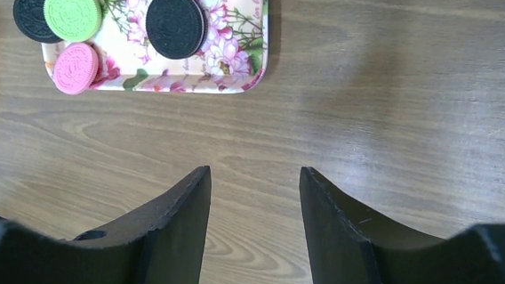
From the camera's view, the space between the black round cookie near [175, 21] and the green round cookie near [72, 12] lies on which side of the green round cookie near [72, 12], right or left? right
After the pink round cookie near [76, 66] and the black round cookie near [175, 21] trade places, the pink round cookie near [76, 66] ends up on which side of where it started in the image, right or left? right
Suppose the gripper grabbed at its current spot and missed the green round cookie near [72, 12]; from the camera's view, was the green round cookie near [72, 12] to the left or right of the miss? left
